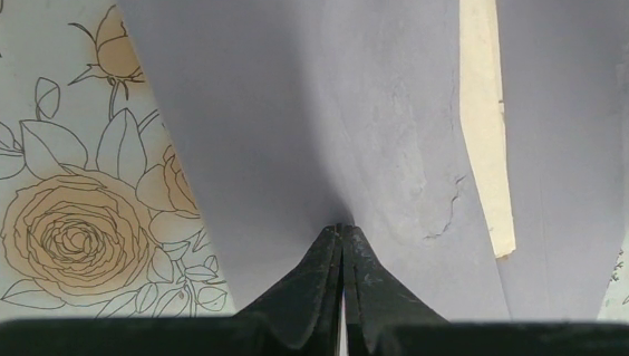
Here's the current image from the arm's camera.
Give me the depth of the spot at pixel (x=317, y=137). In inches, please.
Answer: 5.4 inches.
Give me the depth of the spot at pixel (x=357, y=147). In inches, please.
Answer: 5.6 inches.
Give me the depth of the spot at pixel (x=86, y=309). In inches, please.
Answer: 5.8 inches.
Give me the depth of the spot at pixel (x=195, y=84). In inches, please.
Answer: 5.1 inches.
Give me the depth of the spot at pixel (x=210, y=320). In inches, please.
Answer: 1.4 inches.
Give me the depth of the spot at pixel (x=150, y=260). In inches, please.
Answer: 5.7 inches.
